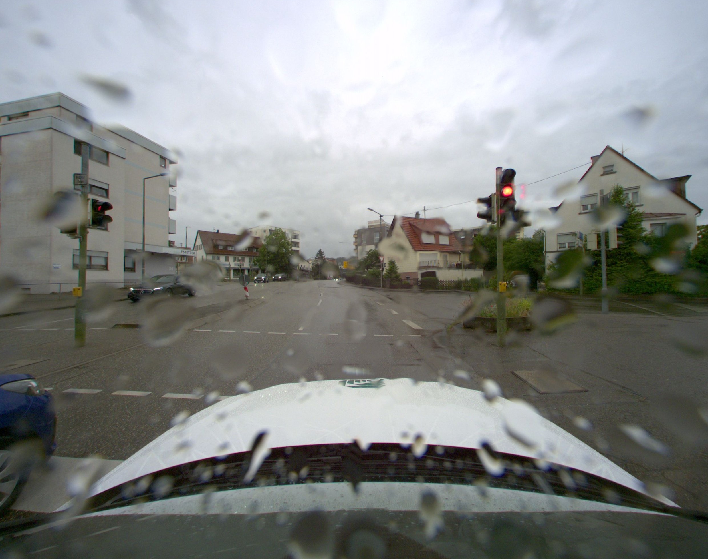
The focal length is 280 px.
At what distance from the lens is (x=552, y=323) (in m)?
7.38

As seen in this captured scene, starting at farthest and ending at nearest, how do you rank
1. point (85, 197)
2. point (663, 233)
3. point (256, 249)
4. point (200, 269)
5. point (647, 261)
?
1. point (256, 249)
2. point (200, 269)
3. point (663, 233)
4. point (647, 261)
5. point (85, 197)

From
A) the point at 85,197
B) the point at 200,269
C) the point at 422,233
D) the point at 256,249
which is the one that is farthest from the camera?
the point at 256,249

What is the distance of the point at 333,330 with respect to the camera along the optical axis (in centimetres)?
759

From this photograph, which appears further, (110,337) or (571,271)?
(571,271)

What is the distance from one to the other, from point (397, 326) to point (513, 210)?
4.35 meters

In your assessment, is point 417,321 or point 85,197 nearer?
point 85,197

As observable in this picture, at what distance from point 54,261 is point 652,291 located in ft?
133

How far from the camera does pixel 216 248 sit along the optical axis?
235 ft

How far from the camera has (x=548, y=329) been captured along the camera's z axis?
21.9 ft

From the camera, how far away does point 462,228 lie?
5900 centimetres

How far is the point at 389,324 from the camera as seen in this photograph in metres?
8.54

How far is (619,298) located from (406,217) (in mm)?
23342

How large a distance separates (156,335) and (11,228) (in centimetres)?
2564

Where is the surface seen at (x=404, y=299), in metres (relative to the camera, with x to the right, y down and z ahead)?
(2.98, 1.17, 16.43)

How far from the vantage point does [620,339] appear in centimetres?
544

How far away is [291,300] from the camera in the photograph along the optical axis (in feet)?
51.7

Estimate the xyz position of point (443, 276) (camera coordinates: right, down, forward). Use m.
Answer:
(9.75, -0.31, 30.06)

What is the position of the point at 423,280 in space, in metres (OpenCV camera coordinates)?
(7.11, 0.09, 28.29)

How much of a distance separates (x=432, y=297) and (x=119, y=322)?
1555 cm

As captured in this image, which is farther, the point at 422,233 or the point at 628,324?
the point at 422,233

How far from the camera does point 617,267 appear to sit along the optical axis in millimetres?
18000

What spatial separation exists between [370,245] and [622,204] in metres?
47.9
